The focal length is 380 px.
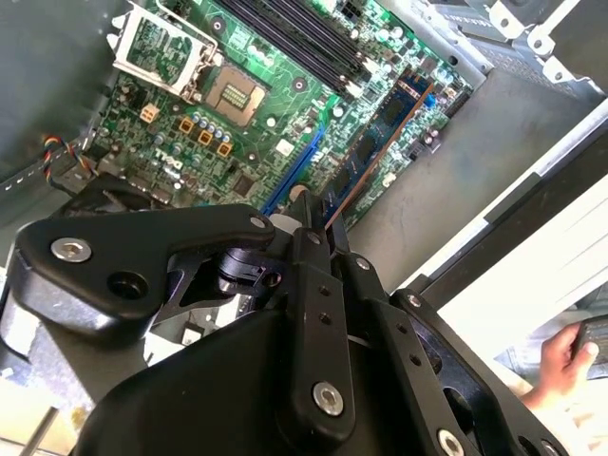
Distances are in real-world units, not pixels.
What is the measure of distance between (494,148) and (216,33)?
0.718 ft

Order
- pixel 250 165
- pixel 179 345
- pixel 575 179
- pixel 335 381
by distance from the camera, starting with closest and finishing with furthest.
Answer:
pixel 335 381, pixel 575 179, pixel 179 345, pixel 250 165

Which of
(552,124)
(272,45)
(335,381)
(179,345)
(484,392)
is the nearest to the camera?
(335,381)

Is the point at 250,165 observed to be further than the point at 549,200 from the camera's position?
Yes

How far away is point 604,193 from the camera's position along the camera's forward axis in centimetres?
36.0

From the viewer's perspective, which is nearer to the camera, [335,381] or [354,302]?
[335,381]

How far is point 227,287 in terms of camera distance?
0.349 feet

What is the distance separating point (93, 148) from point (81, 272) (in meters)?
0.313

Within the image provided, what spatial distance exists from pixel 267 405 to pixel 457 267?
16.5 cm

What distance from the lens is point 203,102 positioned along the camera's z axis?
30.9 centimetres

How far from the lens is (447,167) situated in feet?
0.943

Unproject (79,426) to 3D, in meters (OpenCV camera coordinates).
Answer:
(-0.036, 0.032, 0.060)

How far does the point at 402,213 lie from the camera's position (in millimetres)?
311

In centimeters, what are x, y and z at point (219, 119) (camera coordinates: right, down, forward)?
(-7.1, -9.2, 31.9)

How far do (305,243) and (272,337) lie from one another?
0.139ft

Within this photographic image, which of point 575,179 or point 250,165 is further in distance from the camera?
point 250,165

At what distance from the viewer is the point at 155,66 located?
29.6cm

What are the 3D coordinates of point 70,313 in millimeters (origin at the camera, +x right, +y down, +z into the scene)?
(-40, 15, 64)

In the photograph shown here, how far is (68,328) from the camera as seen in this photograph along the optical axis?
6.6 centimetres

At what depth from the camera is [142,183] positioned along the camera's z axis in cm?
35.3

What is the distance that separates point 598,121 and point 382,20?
17.0cm

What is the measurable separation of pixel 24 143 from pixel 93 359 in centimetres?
24.1

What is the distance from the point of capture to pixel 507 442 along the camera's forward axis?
76 millimetres
